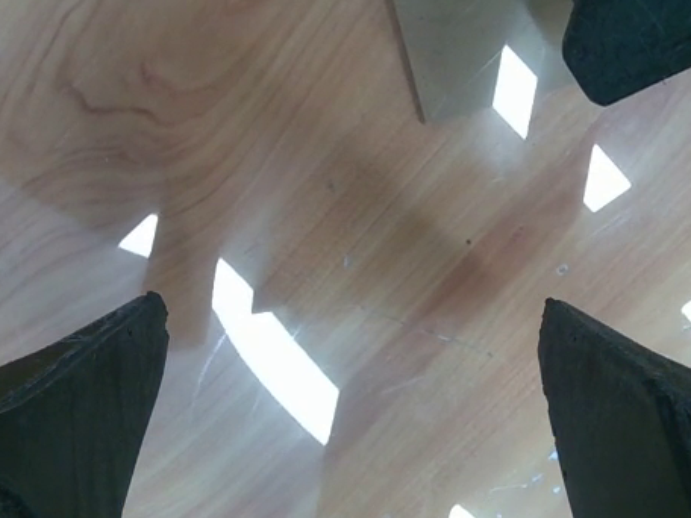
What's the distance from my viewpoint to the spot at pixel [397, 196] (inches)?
6.5 inches
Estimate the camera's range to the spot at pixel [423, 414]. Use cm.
18.2 centimetres
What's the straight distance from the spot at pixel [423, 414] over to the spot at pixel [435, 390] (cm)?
0.8 centimetres
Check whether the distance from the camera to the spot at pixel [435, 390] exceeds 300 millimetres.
No
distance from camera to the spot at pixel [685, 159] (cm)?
16.4 centimetres
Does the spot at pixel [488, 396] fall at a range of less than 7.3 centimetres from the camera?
No
